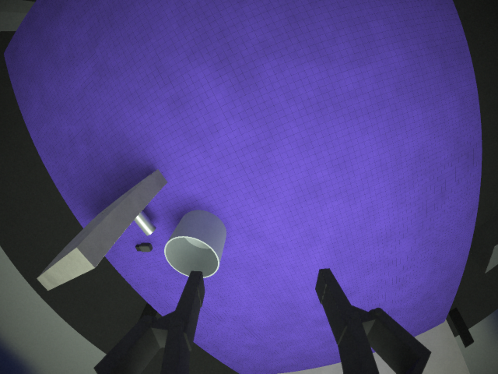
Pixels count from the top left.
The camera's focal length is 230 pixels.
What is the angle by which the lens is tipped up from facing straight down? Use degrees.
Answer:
26 degrees
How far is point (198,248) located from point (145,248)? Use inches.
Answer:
4.7 inches
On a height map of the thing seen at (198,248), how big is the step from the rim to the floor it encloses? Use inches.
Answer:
3.0 inches
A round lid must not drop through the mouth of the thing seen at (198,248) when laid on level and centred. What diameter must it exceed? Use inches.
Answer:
3.6 inches
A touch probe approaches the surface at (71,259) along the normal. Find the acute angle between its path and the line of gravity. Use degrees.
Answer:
1 degree
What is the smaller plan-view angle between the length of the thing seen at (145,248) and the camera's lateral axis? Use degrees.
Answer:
10 degrees
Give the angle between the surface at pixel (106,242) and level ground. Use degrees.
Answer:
90 degrees
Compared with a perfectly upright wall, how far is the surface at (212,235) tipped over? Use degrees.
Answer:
1 degree
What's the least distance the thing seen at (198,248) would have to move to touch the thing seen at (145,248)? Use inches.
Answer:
3.4 inches
